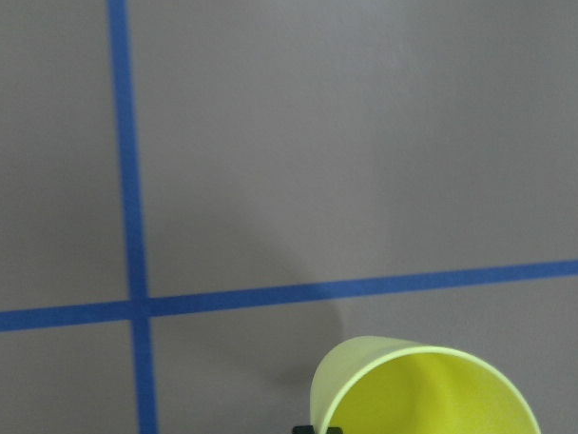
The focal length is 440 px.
what's the real distance the point at (14,47) to the point at (417,153)
Tell me briefly. Answer: The point at (14,47) and the point at (417,153) sit about 10.2 in from each other.
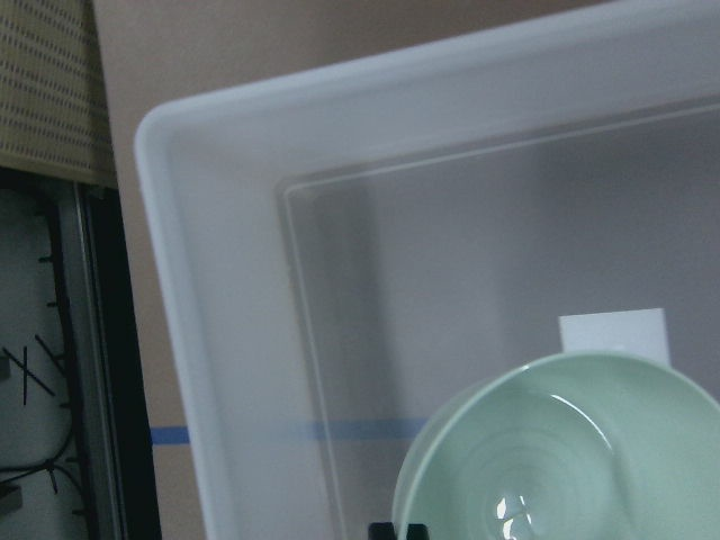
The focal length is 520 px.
what's the real distance the point at (655,28) to the point at (227,147)
Tell me briefly. Answer: The point at (655,28) and the point at (227,147) sit about 6.9 in from each other.
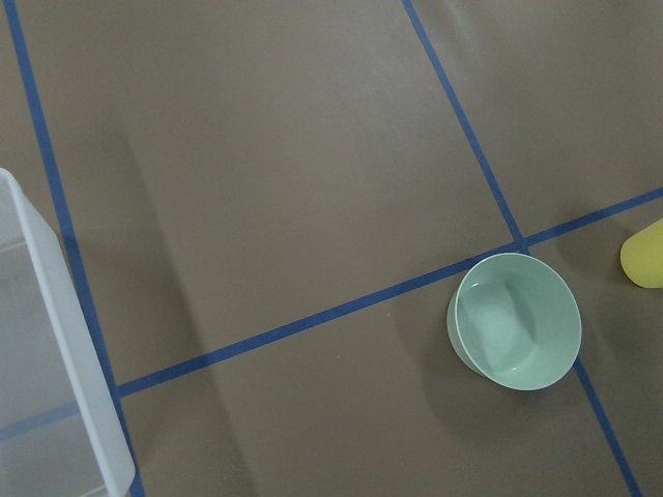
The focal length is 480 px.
what's the real distance the point at (252,380) to the point at (501,374)
Tell me briefly. Answer: The point at (252,380) and the point at (501,374) sit about 8.6 in from each other.
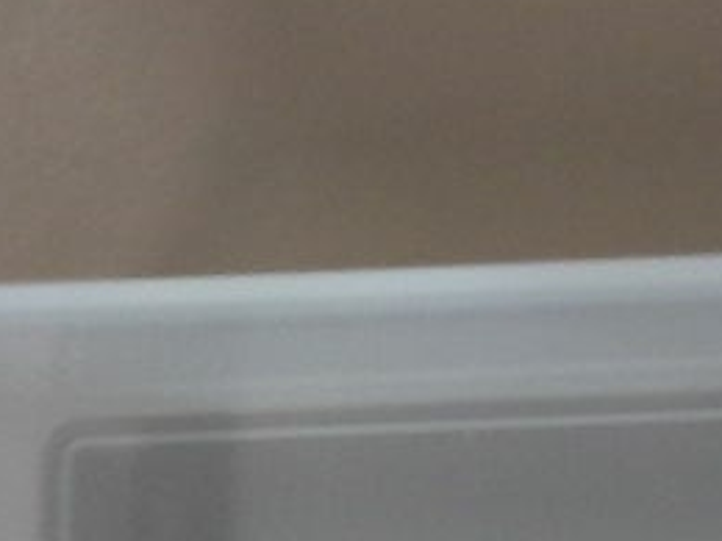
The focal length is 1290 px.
what's the real distance the point at (712,461) to the point at (4,123)
Tell me briefly. Answer: The point at (712,461) and the point at (4,123) sit about 7.5 in from each other.
